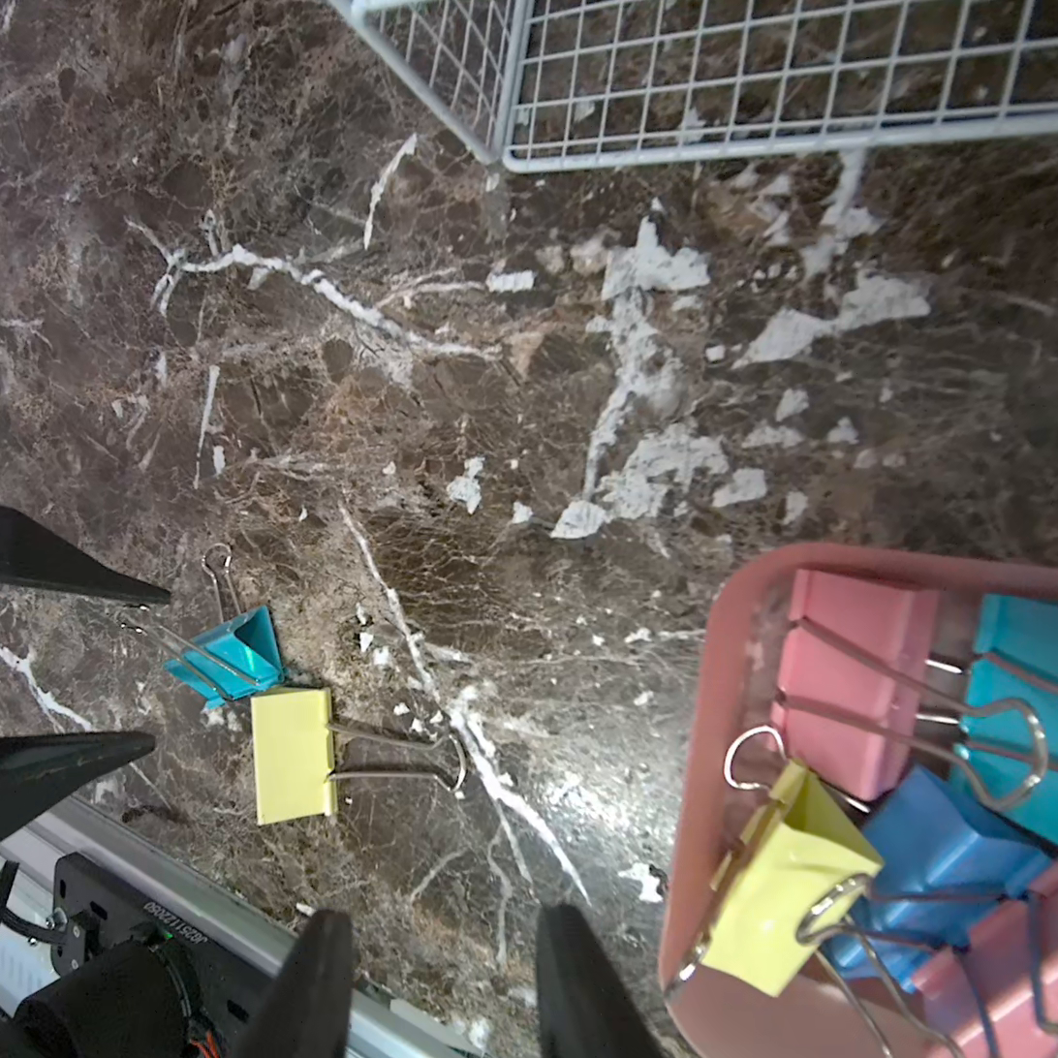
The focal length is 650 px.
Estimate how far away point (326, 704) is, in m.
0.279
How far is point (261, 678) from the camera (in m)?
0.294
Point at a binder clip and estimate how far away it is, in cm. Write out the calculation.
Location: (949, 850)
Opposite edges: (844, 974), (986, 809)
Size in pixels = sqrt((986 - 844)^2 + (974 - 809)^2) = 218 px
Real size: about 5.3 cm
Distance from the camera = focal length * real size / size in pixels = 650 * 5.3 / 218 = 15.8 cm
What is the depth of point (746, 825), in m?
0.194
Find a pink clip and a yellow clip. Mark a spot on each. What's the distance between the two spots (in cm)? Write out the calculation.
Pink clip: at (884, 615), depth: about 16.3 cm
Yellow clip: at (806, 846), depth: about 16.0 cm
Offset in the image plane: about 5.7 cm
Depth offset = 16.3 - 16.0 = 0.3 cm
Distance = sqrt(offset in the image plane^2 + depth offset^2) = sqrt(5.7^2 + 0.3^2) = 5.7 cm
